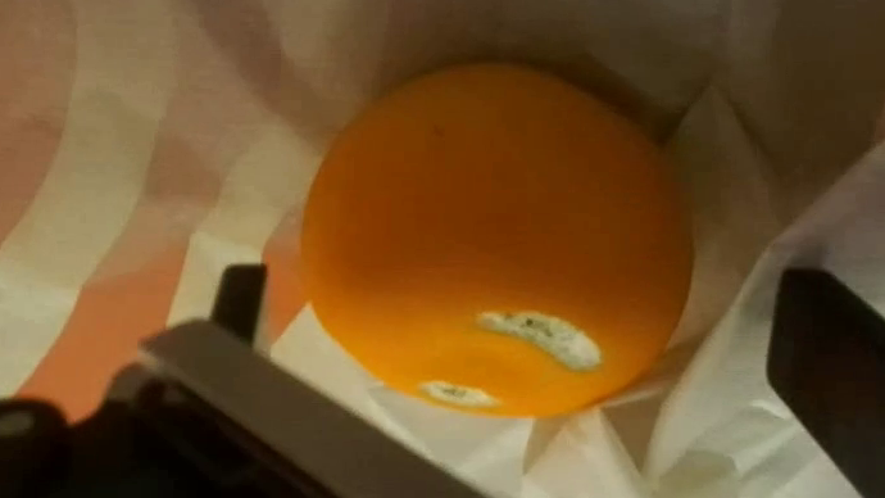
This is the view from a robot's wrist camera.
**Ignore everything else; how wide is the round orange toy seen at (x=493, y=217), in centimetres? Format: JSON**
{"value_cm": 6.2}

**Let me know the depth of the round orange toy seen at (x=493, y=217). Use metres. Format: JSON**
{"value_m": 0.141}

